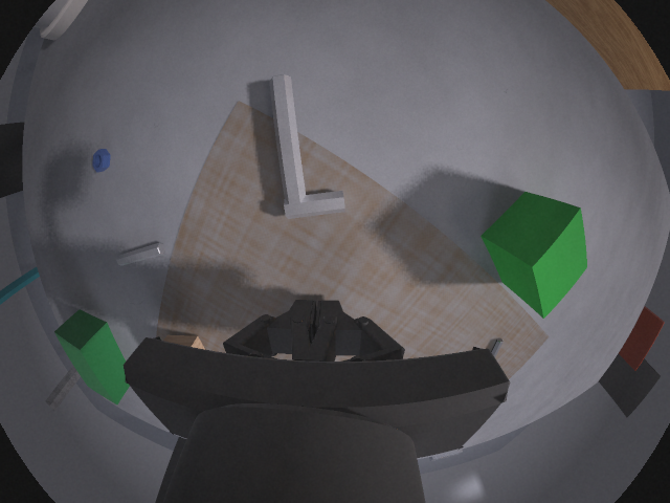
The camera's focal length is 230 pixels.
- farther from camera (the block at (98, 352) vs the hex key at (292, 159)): The block.
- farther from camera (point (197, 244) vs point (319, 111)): Point (197, 244).
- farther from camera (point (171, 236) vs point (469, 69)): Point (171, 236).
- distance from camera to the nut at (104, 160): 8.4 centimeters.
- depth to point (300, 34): 7.6 centimeters.
